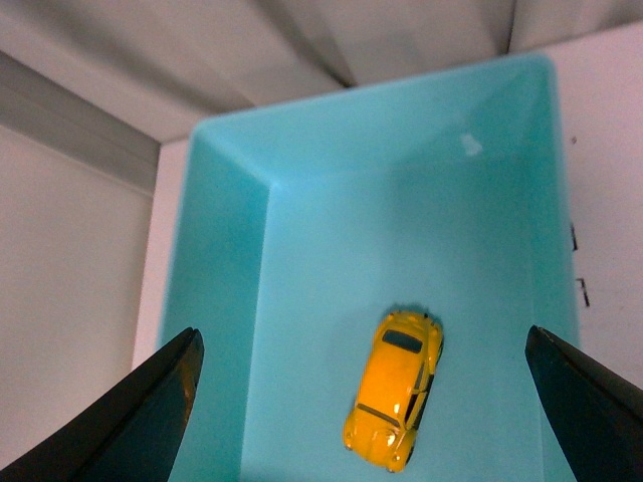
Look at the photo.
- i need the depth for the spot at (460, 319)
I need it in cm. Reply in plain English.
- About 28.8 cm from the camera.
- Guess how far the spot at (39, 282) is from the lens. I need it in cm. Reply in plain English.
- About 34.2 cm.
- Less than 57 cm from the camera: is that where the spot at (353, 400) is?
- Yes
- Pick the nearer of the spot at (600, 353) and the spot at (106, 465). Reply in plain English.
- The spot at (106, 465) is closer.
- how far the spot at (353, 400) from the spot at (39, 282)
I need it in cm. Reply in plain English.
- The distance is about 28.2 cm.
